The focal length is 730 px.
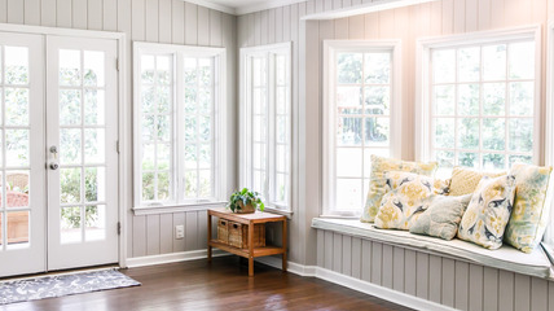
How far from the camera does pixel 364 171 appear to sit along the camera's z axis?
623cm

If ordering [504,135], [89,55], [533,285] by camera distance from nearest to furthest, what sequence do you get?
[533,285] → [504,135] → [89,55]

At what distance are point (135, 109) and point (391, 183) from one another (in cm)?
246

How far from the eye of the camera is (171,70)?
22.8 ft

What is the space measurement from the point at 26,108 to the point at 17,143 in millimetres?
299

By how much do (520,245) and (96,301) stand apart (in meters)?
3.06

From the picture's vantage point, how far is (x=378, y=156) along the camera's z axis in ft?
20.0

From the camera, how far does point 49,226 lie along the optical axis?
20.5ft

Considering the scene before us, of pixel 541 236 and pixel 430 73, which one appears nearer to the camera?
pixel 541 236

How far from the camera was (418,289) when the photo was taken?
525cm

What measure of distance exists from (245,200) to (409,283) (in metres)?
1.99

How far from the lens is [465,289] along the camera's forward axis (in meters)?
4.86

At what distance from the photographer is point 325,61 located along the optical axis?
629 cm

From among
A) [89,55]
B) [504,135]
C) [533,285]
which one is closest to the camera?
[533,285]

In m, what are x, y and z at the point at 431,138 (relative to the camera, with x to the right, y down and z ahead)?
(1.26, -0.14, 5.96)

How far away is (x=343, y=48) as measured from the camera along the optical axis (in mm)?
6275

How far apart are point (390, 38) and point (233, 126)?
6.45 feet

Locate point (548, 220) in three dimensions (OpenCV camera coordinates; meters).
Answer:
(1.81, 0.44, 4.85)

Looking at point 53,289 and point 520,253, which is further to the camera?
point 53,289

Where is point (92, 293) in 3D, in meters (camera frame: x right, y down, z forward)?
(-1.44, 1.08, 5.68)

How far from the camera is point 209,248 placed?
7.03 meters

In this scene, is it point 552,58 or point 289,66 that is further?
point 289,66

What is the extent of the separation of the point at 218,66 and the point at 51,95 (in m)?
1.70
